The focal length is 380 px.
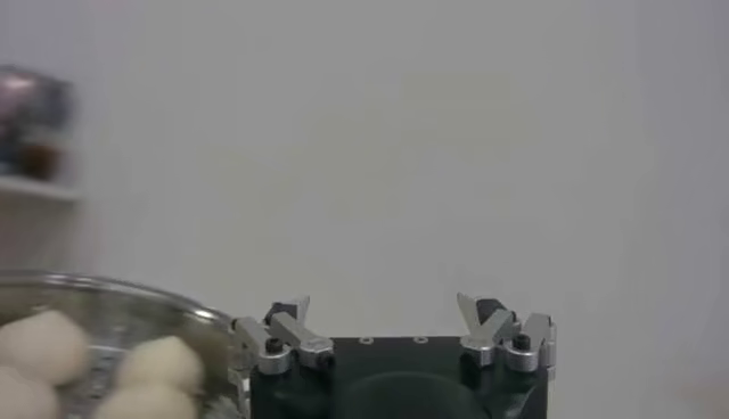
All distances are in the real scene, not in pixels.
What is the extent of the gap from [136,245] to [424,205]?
0.624 metres

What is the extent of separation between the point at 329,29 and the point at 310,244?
38.8 cm

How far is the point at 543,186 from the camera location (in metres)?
0.499

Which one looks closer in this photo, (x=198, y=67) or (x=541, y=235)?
(x=541, y=235)

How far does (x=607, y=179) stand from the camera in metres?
0.471

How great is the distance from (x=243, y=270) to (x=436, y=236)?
0.349m

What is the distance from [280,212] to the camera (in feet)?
2.141

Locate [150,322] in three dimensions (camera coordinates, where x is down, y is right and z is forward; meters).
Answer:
(0.119, -0.239, 0.411)

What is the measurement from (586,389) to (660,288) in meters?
0.145

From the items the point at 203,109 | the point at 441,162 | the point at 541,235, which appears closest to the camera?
the point at 541,235

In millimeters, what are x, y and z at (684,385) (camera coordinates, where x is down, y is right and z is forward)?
(186, 342, 406)

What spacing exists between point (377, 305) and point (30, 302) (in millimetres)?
395

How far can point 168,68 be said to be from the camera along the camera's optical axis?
84.0cm

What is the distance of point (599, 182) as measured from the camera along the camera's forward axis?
473 millimetres

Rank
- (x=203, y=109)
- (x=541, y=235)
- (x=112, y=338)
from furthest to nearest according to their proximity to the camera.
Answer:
1. (x=203, y=109)
2. (x=541, y=235)
3. (x=112, y=338)

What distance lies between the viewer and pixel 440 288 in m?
0.526

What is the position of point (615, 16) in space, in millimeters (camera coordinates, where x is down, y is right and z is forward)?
(-262, 328, 497)

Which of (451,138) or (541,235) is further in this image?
(451,138)

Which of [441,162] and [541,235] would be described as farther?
[441,162]

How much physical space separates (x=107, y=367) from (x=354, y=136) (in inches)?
17.36

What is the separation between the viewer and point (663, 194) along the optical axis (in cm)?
44.5

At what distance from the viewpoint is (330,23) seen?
68.0 cm

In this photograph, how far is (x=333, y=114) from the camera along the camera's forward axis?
0.642 meters
